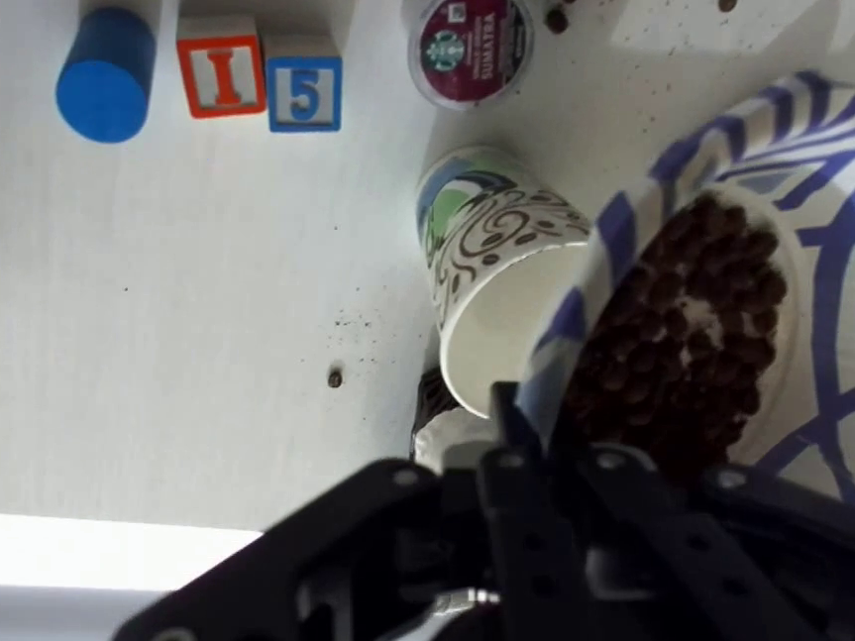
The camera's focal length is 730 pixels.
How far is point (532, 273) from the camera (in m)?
0.265
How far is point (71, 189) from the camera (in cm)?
32.5
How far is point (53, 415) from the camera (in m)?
0.403
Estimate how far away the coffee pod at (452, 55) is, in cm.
27.9
